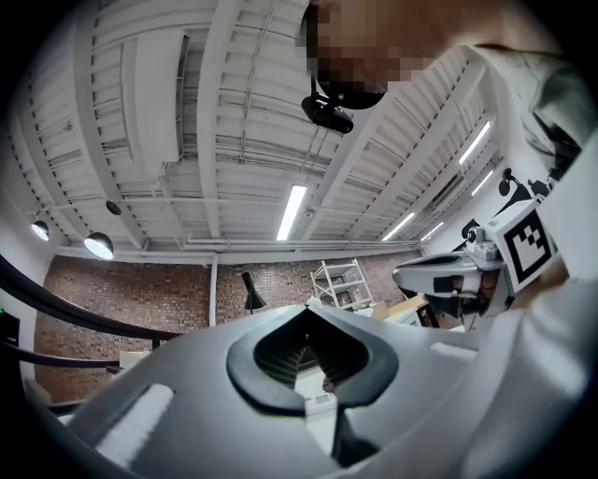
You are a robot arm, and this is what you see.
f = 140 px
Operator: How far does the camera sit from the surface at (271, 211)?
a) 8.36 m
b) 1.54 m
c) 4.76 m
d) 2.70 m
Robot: d)
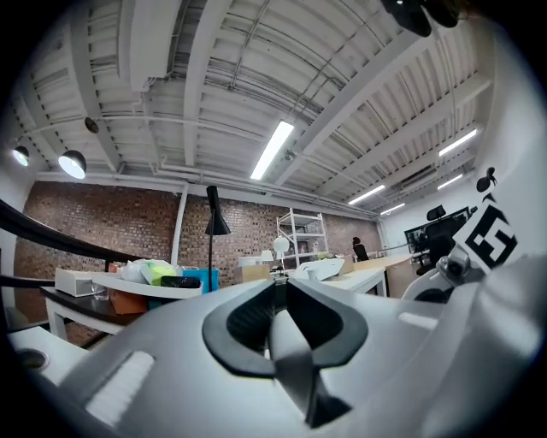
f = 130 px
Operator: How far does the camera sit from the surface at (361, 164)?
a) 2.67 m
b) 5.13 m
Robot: a)
